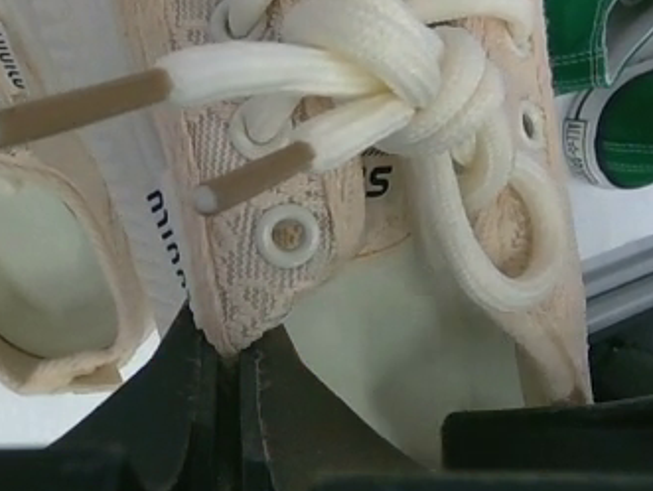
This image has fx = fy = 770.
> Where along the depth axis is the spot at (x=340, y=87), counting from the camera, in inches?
I'd estimate 4.1 in.
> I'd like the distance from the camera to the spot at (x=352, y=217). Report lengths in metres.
Around 0.119 m.
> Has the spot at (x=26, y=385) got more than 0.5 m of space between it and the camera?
No
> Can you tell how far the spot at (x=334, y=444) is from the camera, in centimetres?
The depth is 8.1 cm.
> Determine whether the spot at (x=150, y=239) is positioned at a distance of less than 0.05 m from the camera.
No
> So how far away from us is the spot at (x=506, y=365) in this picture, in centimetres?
Looks like 15.1 cm.
